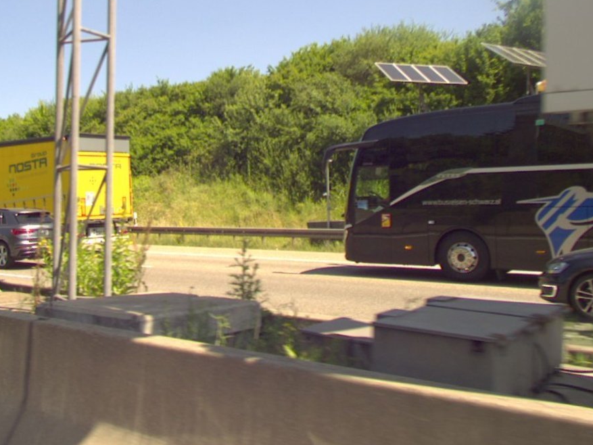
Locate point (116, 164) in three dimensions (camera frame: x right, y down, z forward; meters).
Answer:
(-1.38, -0.43, 5.02)

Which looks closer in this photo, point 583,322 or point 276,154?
point 583,322

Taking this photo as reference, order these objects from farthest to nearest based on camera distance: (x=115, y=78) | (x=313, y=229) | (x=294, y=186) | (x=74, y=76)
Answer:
(x=294, y=186)
(x=313, y=229)
(x=115, y=78)
(x=74, y=76)

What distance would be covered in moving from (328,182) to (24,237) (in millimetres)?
15389

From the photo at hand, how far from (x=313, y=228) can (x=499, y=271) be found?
527 inches

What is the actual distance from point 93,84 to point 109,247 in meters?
1.29

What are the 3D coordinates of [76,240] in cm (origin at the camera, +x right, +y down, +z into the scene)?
(-197, 16, 584)

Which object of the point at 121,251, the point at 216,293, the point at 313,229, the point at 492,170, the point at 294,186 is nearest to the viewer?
the point at 121,251

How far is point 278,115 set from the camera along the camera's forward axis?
3306 centimetres

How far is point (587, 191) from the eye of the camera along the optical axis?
1298cm

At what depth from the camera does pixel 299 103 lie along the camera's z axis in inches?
1292

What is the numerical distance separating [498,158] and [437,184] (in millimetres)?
1251

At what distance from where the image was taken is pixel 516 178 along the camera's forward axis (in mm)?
13583

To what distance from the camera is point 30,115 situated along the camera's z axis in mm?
48272

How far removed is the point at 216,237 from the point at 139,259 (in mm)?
21523

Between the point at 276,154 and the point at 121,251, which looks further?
the point at 276,154

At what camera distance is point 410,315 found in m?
10.1

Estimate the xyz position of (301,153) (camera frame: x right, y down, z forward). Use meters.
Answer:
(0.16, -3.13, 32.02)

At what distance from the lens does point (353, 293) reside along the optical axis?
12413mm

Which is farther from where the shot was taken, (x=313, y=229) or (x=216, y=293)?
(x=313, y=229)

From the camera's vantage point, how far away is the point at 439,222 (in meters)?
14.5

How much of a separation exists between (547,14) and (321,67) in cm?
3328

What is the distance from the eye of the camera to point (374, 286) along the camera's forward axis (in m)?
13.6
